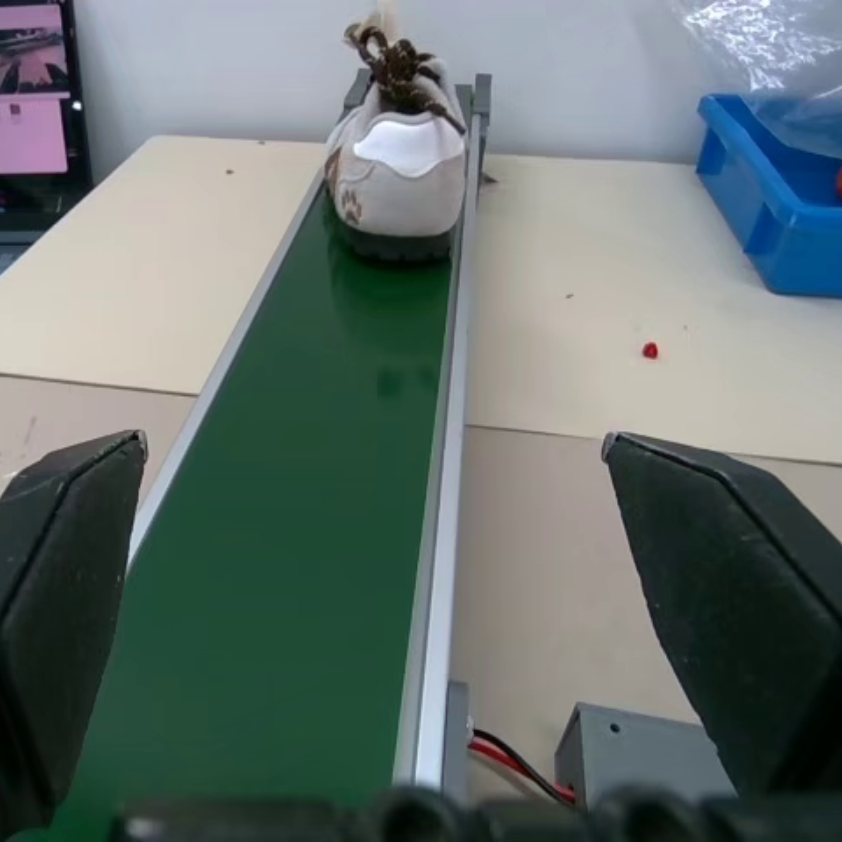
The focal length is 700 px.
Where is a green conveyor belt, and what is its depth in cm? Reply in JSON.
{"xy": [253, 683], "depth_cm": 16.4}
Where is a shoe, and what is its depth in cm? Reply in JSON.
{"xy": [397, 148], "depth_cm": 31.1}
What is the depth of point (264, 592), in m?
0.185
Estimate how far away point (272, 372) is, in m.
0.265
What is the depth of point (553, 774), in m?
0.213
